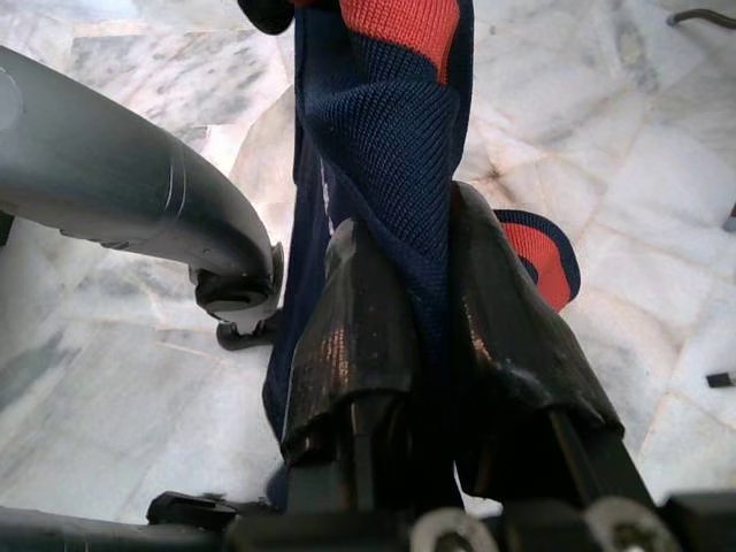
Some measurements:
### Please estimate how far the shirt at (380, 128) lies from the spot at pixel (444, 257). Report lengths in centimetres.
Approx. 2.0 cm.

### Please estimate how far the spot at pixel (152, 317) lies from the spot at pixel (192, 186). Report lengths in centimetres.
Approx. 62.1 cm.

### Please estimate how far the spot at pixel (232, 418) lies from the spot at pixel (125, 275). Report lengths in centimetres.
Approx. 36.6 cm.

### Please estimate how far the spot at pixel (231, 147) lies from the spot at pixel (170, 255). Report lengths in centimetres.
Approx. 72.2 cm.

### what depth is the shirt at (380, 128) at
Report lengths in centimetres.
Approx. 6.6 cm.

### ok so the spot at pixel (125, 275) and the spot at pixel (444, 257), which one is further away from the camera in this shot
The spot at pixel (125, 275).

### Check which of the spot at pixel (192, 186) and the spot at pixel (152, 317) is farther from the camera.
The spot at pixel (152, 317).

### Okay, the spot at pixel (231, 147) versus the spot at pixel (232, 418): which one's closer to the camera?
The spot at pixel (232, 418).

